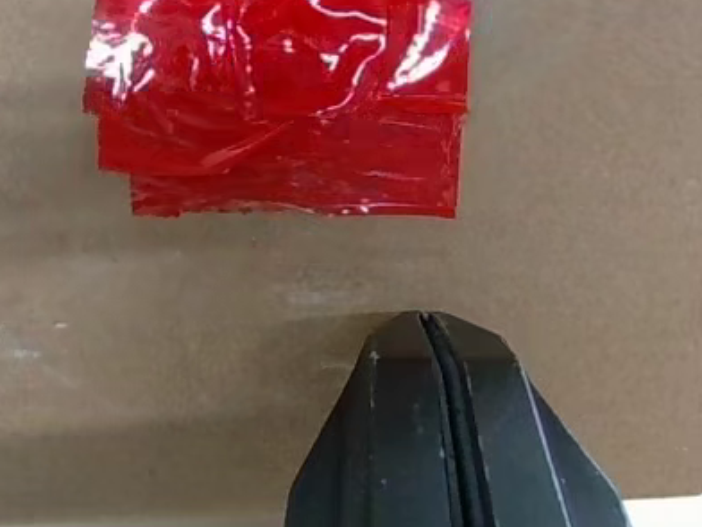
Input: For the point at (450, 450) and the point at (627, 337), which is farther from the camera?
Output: point at (627, 337)
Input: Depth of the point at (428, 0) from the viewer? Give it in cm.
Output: 8.8
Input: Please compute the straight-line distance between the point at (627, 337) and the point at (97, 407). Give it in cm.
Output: 7.6
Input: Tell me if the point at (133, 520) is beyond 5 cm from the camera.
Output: Yes.
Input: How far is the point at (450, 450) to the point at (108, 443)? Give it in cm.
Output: 5.3
